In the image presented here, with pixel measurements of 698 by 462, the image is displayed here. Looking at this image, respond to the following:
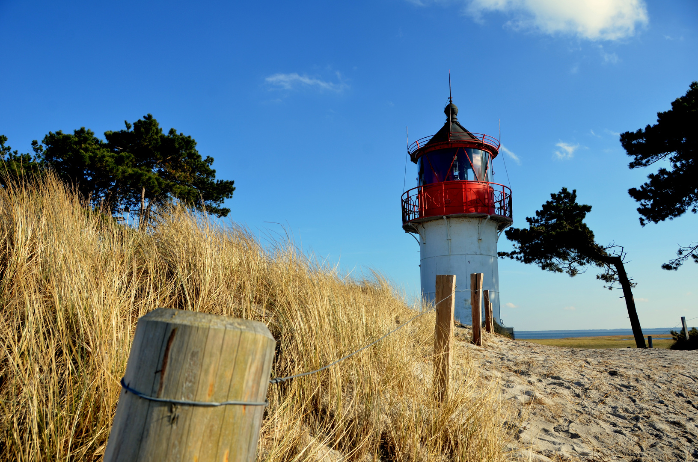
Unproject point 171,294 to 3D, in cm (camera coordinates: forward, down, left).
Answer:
(364, 58, 163)

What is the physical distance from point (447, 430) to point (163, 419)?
8.25 feet

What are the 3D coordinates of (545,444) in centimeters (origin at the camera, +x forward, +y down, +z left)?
(353, 190, -175)

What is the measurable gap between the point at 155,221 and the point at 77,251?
229cm

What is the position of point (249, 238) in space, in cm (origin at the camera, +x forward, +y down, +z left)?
(515, 10, 129)

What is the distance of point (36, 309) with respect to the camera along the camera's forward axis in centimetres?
217

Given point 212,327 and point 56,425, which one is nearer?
point 212,327

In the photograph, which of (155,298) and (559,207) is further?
(559,207)

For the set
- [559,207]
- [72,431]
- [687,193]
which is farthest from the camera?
[559,207]

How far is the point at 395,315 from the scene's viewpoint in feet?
18.4

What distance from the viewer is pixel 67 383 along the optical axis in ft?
6.56

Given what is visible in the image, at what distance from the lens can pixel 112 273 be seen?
3.15 m

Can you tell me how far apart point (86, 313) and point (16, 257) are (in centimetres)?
117

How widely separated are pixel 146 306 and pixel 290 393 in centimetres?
138

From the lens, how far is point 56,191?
4746 millimetres

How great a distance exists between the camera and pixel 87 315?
2494 mm

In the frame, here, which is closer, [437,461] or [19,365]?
[19,365]

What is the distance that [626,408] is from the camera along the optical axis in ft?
15.2

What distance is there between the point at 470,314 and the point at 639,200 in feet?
20.6

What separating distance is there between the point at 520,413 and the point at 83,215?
536 centimetres

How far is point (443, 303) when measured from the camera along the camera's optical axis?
3.92 m

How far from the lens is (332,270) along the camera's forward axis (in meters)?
5.09

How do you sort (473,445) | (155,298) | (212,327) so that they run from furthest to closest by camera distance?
(155,298), (473,445), (212,327)
